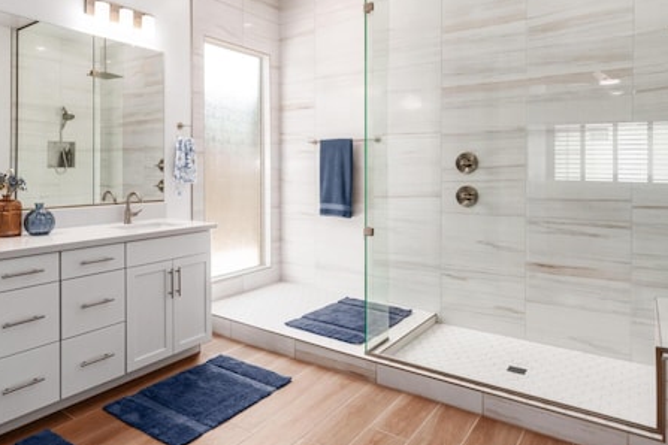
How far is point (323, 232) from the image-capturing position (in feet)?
13.5

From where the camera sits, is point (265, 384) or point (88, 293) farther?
point (265, 384)

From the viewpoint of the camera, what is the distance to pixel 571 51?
2.86 meters

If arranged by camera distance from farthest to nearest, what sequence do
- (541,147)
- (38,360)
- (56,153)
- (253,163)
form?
1. (253,163)
2. (541,147)
3. (56,153)
4. (38,360)

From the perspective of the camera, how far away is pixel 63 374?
82.3 inches

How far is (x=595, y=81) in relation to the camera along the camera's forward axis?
9.27 feet

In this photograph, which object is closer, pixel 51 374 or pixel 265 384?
pixel 51 374

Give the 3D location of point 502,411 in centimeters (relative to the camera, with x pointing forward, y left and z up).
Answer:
(232, -73, -82)

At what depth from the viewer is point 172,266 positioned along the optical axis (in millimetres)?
2589

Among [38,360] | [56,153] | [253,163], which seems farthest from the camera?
[253,163]

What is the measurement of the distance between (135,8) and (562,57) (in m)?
2.56

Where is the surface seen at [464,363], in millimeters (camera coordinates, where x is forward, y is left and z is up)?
(2718, -667, -732)

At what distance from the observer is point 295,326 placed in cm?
314

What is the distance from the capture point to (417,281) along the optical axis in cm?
337

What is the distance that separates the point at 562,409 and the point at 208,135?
9.07ft

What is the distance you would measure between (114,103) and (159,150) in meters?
0.43

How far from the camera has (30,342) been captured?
1.95 m

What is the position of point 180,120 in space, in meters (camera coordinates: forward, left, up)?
(3.22, 1.06, 0.70)

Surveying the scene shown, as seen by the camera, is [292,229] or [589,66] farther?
[292,229]

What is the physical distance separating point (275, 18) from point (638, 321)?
333cm

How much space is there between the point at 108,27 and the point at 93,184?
94 cm

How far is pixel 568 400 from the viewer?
2349 millimetres

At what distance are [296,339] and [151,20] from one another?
2.19 meters
